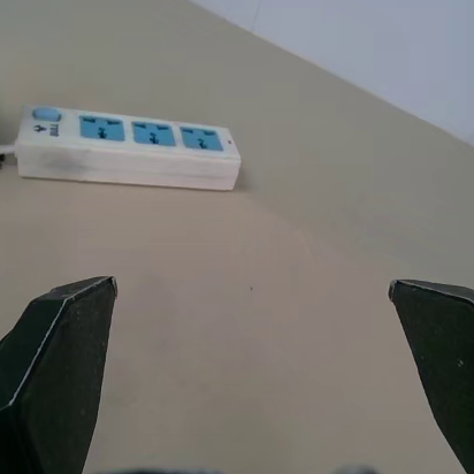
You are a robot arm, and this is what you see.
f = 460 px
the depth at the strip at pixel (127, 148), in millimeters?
The distance from the camera to the strip at pixel (127, 148) is 344 millimeters.

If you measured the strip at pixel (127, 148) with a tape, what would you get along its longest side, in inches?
In the real world, the longest dimension of the strip at pixel (127, 148) is about 6.6 inches.

